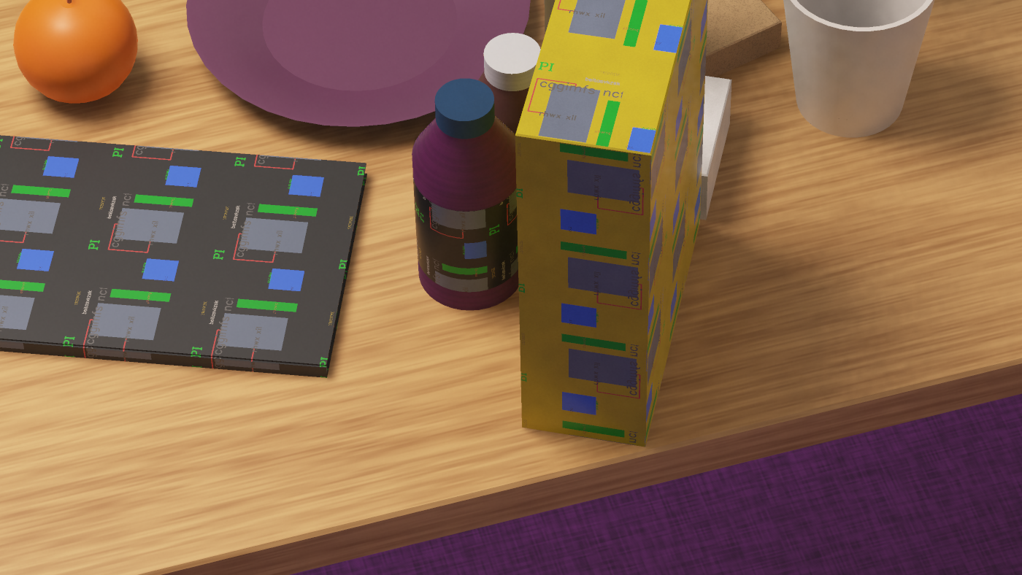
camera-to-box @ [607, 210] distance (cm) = 165
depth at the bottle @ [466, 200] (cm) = 177
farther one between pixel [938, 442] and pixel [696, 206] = pixel [938, 442]
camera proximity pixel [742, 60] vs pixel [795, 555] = pixel [742, 60]
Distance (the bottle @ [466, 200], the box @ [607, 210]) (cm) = 14
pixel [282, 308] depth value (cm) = 183
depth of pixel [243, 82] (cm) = 193
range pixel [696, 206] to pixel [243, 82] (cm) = 27
